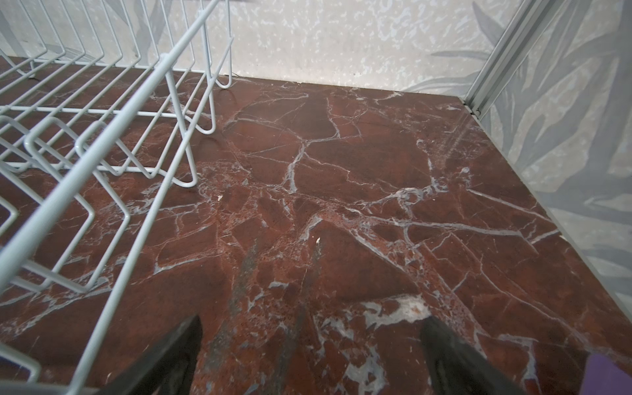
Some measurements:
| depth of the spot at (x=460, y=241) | 21 centimetres |
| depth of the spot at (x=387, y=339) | 15 centimetres |
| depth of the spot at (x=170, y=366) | 7 centimetres |
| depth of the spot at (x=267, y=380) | 14 centimetres |
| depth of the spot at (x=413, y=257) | 19 centimetres |
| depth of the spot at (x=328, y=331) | 15 centimetres |
